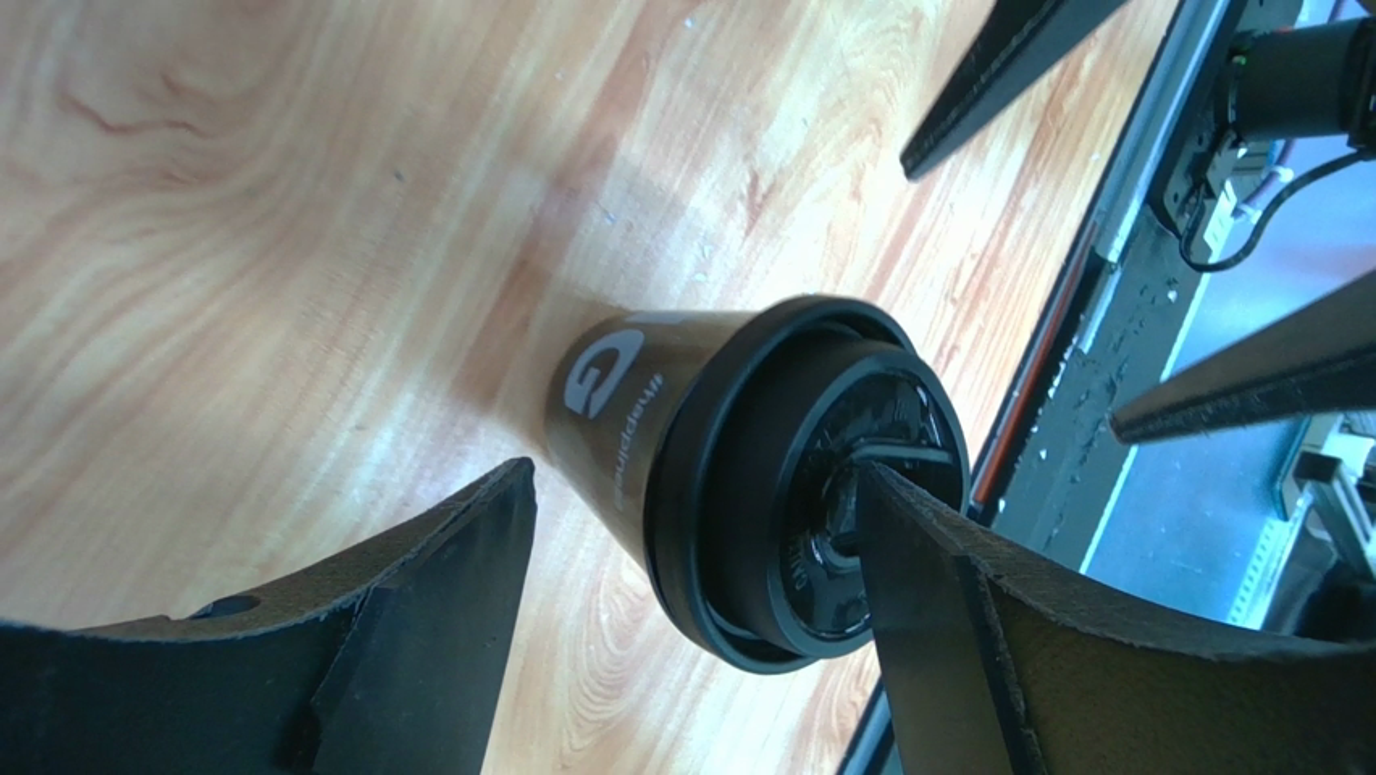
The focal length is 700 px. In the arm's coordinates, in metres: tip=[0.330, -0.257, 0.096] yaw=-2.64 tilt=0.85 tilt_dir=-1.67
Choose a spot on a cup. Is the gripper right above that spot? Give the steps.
Cup: at (719, 410)
Spot straight below the gripper: (693, 480)
Offset right in the picture ≈ 0.001 m
Offset up in the picture ≈ 0.017 m
Picture right, in the arm's axes = (cos(yaw), sin(yaw)) = (cos(-2.64), sin(-2.64)) = (-0.877, -0.481)
Picture up, in the arm's axes = (-sin(yaw), cos(yaw)) = (0.481, -0.877)
Move = offset right × picture right + offset up × picture up = 0.001 × (-0.877, -0.481) + 0.017 × (0.481, -0.877) = (0.007, -0.015) m
Target = tip + move = (0.330, -0.257) + (0.007, -0.015) = (0.337, -0.272) m
Distance to move = √(0.007² + (-0.015)²) = 0.017 m
Lined up (within 0.02 m)? 0.017 < 0.02, so yes
